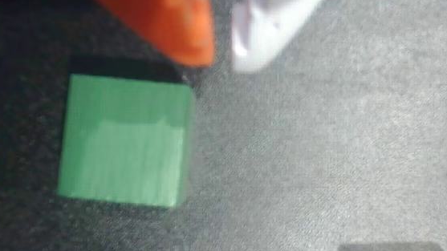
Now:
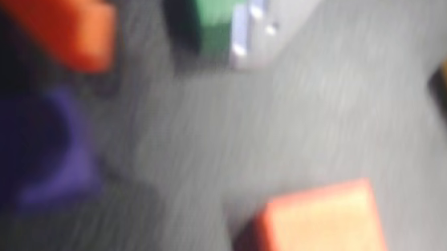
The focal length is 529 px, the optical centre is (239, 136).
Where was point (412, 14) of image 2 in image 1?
[375, 218]
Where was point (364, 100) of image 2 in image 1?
out of view
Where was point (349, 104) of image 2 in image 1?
out of view
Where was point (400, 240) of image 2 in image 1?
out of view
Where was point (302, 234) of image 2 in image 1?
out of view
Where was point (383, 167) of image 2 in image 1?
out of view
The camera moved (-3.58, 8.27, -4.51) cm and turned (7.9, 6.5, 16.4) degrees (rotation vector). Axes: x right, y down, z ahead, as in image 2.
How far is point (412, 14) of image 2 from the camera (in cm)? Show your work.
In image 1: (375, 218)
Lens distortion: too large to triangulate
Depth by eye ≈ 20.0 cm
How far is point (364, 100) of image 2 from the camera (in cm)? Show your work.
In image 1: out of view, so can't triangulate
Depth by eye ≈ 19.1 cm
